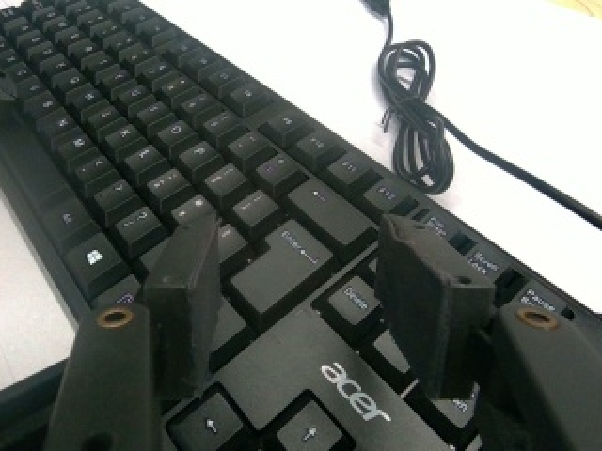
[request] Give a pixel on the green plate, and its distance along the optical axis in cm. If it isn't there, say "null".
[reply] null
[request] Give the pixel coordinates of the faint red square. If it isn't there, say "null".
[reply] null
